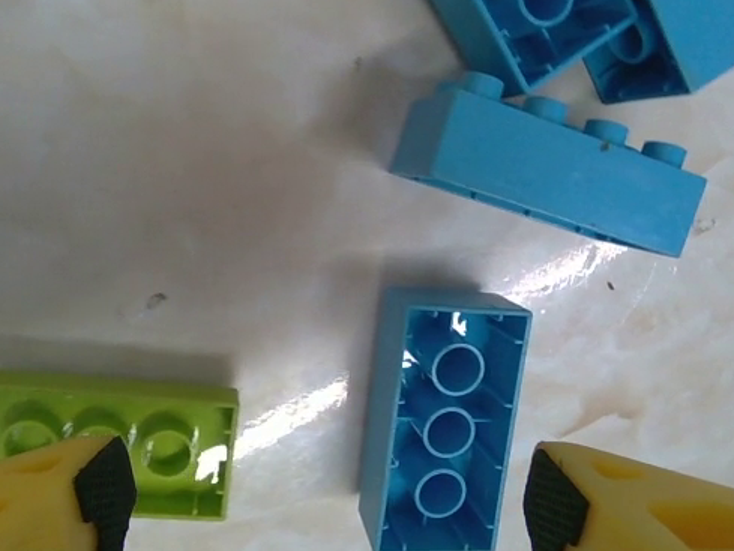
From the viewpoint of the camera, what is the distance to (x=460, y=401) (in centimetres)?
15.5

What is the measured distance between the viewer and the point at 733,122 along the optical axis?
17.1 cm

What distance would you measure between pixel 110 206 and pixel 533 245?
11.1 cm

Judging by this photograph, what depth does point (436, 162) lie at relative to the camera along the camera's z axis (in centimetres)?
12.3

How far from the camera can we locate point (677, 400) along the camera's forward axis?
0.609ft

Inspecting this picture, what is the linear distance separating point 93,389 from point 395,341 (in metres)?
0.073

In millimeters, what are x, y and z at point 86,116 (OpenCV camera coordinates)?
(-66, -38, 134)

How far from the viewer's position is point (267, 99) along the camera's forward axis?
14.2 centimetres

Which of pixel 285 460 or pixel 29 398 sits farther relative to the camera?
pixel 285 460

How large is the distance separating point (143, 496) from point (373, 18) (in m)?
0.132

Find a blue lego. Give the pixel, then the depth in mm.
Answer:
(443,421), 153 mm

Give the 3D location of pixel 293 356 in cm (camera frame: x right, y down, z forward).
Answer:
(-2.0, 2.1, 15.6)

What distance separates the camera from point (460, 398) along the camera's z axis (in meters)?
0.156

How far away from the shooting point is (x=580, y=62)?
157 mm

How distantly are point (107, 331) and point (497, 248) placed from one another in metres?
0.104

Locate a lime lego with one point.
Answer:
(93, 433)

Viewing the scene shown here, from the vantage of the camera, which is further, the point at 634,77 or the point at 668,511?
the point at 634,77

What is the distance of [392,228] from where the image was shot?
0.155 metres

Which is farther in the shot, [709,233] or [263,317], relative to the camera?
[709,233]
